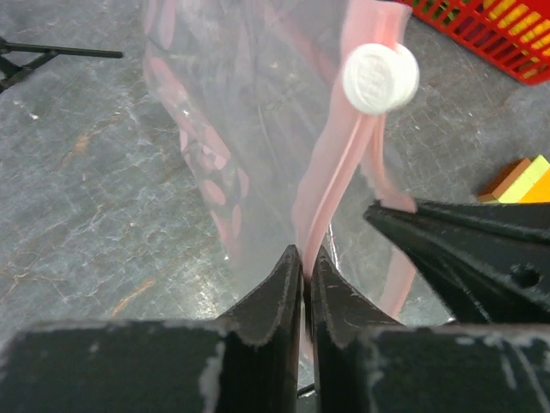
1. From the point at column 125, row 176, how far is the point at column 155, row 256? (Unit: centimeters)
9.3 cm
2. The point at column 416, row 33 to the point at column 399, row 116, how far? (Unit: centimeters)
11.2 cm
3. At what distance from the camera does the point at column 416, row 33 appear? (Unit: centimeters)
44.5 cm
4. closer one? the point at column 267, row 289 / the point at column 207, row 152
the point at column 267, row 289
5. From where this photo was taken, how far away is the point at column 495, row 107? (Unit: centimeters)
43.7 cm
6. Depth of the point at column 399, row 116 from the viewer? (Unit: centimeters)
43.3 cm
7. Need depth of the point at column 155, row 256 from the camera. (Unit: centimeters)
40.8 cm
